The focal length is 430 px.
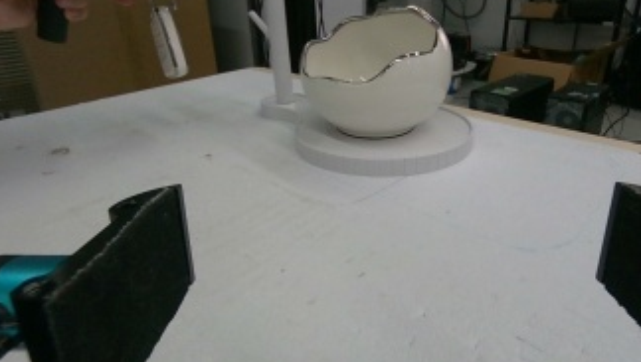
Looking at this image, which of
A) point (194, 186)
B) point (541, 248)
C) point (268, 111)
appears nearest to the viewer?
point (541, 248)

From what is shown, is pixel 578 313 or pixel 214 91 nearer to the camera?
pixel 578 313

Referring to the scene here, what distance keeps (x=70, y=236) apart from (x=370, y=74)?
11.47 inches

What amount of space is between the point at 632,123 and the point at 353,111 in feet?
7.591

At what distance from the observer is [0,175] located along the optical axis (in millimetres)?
394

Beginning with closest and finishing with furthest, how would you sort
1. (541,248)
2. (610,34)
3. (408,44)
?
(541,248)
(408,44)
(610,34)

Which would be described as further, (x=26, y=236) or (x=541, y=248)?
(x=26, y=236)

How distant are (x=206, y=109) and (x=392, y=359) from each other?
42.8 cm

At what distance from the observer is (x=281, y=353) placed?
190 mm

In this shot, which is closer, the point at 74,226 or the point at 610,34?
the point at 74,226

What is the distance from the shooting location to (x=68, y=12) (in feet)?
1.317

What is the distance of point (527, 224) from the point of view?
266mm

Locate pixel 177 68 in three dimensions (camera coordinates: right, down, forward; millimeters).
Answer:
(-139, -110, 428)

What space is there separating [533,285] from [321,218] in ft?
0.444

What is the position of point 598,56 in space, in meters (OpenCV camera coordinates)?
(1.514, -0.679, 2.237)

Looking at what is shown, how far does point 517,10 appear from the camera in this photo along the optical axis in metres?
2.860

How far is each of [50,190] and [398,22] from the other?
1.084ft

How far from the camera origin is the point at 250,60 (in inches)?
90.84

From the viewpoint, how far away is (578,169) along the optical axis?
0.330 meters

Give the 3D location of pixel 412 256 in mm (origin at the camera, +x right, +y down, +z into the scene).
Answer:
(54, 43, 246)

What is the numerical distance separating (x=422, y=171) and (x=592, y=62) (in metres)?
2.429

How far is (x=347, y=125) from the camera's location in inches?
14.64

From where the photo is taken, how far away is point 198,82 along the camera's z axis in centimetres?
68.4
